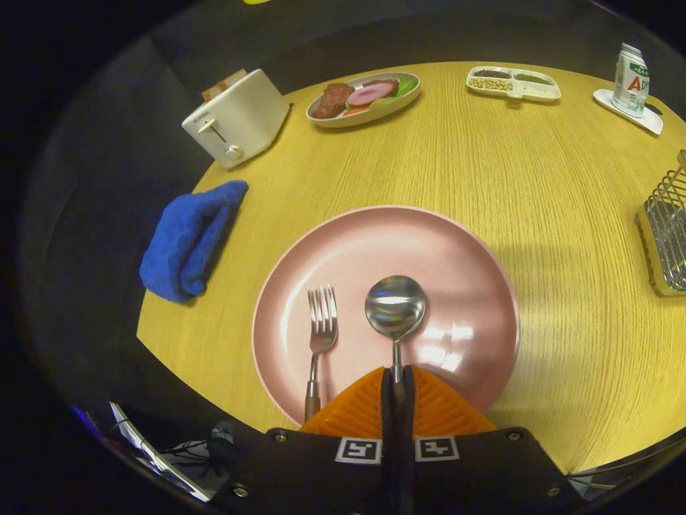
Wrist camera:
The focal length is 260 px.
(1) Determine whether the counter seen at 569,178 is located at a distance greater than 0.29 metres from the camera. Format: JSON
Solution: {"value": false}
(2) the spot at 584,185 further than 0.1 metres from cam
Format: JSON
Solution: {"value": true}
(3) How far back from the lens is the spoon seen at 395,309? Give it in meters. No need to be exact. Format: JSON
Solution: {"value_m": 0.16}
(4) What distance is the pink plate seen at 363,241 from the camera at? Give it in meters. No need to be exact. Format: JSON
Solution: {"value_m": 0.22}
